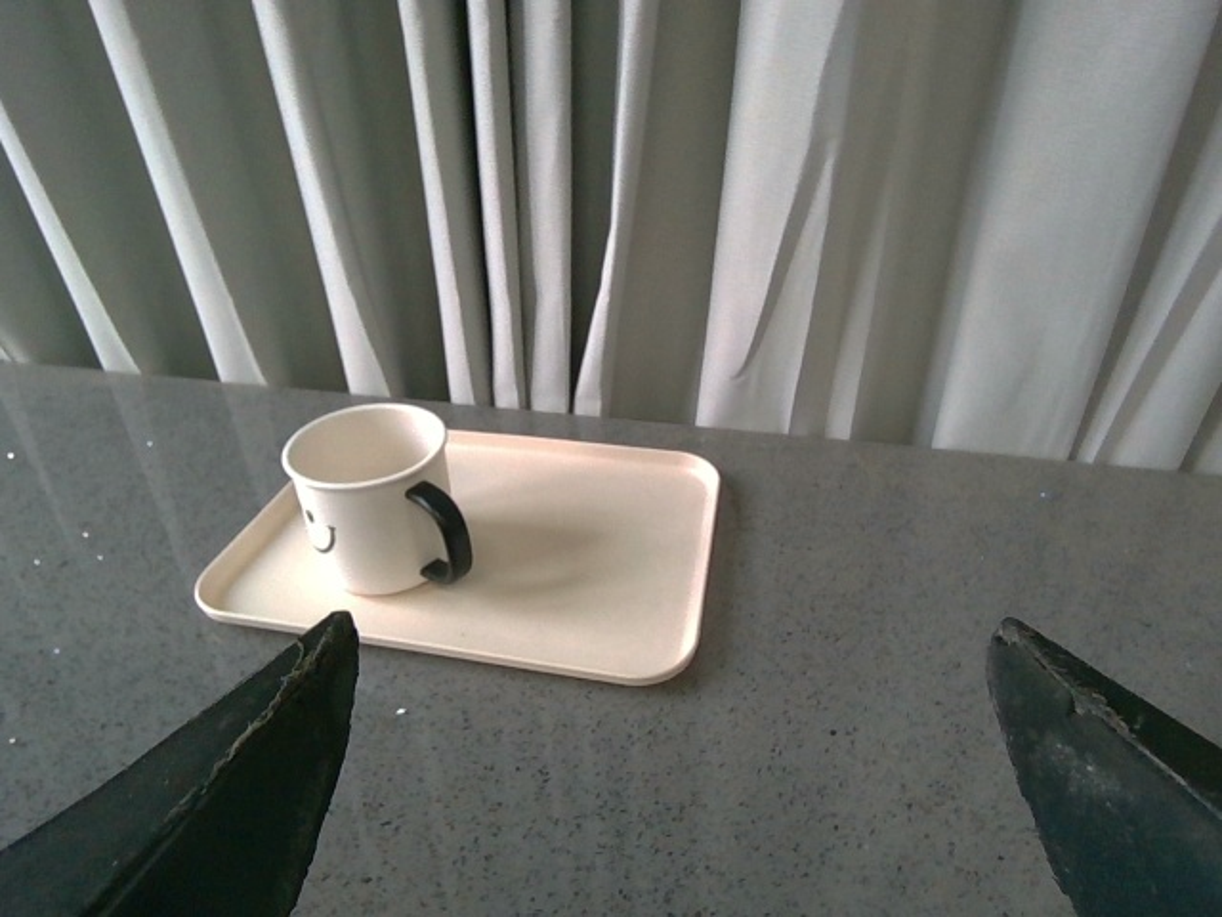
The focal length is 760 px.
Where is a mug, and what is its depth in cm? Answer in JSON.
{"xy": [367, 457], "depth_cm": 48.9}
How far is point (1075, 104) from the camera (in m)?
0.437
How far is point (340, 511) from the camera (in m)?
0.419
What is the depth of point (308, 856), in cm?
8.7
